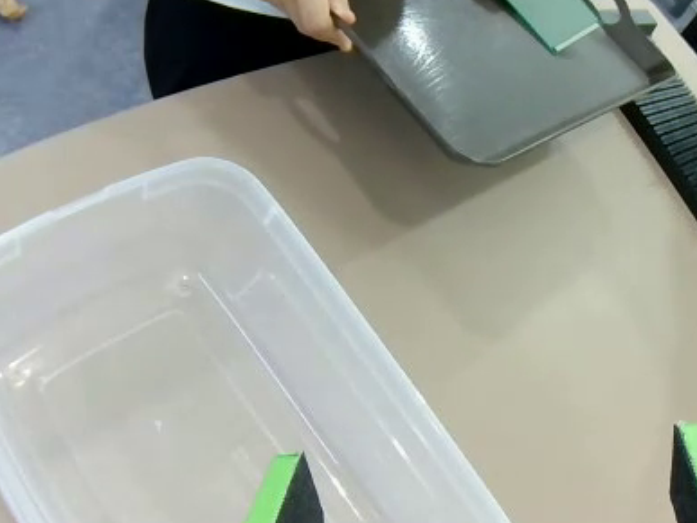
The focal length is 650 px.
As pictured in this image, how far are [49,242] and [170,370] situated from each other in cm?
13.7

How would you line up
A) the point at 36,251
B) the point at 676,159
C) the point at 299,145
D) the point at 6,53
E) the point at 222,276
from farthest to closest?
the point at 6,53, the point at 676,159, the point at 299,145, the point at 222,276, the point at 36,251

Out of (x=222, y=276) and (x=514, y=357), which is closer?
(x=222, y=276)

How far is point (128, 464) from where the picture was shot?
0.40 m

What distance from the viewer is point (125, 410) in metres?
0.42

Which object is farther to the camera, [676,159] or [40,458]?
[676,159]

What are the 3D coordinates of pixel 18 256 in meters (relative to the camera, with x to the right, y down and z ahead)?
(-0.190, -0.003, 0.344)

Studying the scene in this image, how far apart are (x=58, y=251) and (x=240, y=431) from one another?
0.594ft

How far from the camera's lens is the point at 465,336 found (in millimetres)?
640

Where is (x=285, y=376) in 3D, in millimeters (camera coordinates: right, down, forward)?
(-48, 86, 489)

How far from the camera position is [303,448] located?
0.47 meters

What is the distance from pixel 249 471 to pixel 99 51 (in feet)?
4.38

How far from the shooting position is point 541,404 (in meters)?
0.65

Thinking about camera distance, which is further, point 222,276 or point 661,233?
point 661,233

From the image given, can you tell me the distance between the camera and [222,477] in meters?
0.43

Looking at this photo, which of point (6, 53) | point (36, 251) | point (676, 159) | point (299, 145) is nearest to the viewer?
point (36, 251)

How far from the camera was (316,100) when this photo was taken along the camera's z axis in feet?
2.26

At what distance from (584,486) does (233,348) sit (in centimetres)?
39.3

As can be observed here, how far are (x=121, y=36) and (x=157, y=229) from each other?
1314mm

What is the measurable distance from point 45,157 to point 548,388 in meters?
0.54

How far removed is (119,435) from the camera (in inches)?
15.94

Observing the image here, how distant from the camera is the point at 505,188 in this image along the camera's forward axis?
82.1 cm

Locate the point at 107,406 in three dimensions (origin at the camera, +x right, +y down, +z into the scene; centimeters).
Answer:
(-16.3, 9.5, 41.1)
